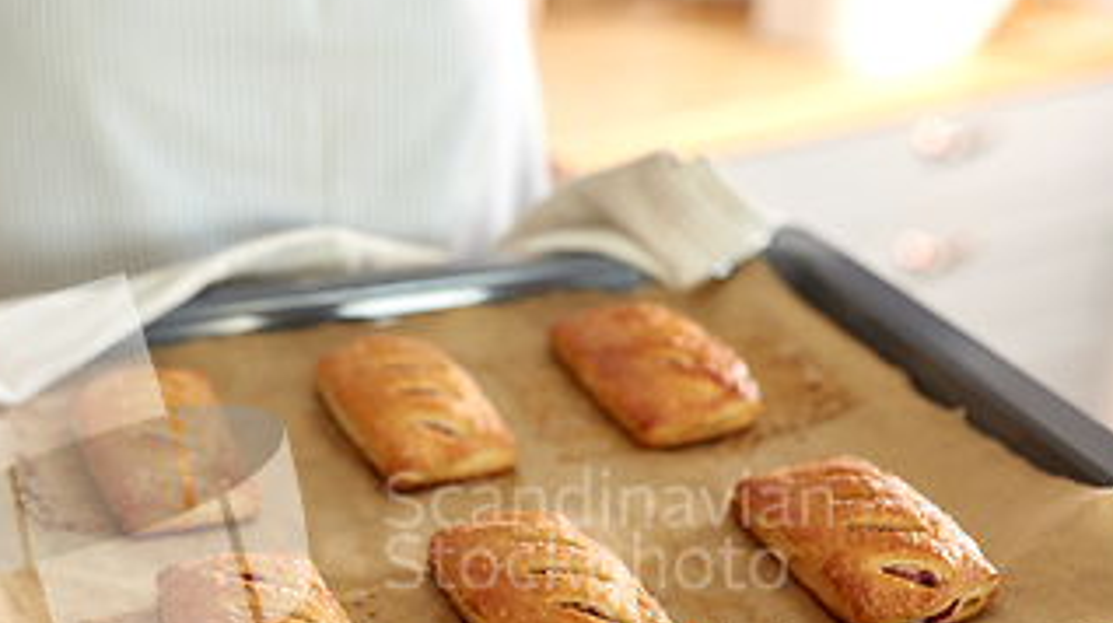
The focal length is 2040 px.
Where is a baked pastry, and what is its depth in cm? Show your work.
Position in the image: (869, 547)
Opposite edges: (743, 481), (985, 607)
Apparent span = √((985 - 743)² + (607 - 481)²) = 273 px
Physical span ≈ 9.5 cm
Distance = focal length × physical span / apparent span = 2040 × 9.5 / 273 = 71.0 cm
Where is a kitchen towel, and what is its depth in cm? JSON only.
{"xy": [575, 215], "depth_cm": 89.5}
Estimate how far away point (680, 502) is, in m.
0.773
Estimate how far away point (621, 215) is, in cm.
88.4
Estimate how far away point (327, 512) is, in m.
0.772
